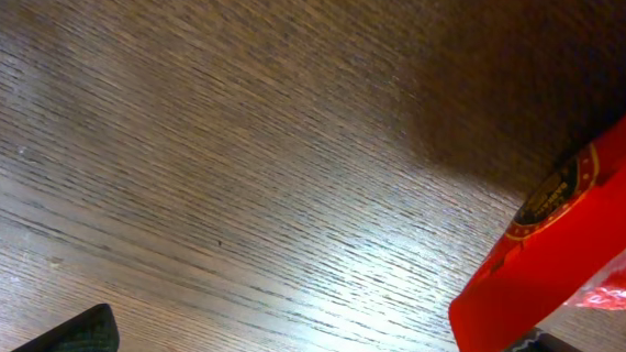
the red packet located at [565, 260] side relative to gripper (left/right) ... Right
